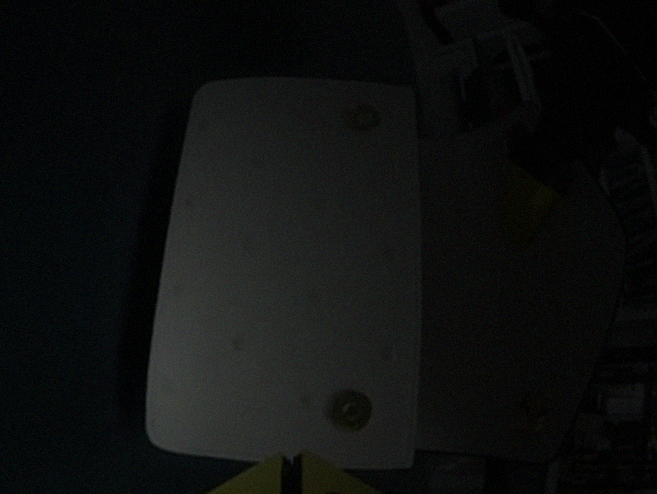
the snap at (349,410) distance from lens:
17 cm
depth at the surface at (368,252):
19 cm
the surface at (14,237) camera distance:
16 cm
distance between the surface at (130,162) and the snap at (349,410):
18 cm
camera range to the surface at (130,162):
22 cm
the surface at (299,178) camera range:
20 cm
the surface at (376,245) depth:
19 cm
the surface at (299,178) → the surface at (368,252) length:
5 cm
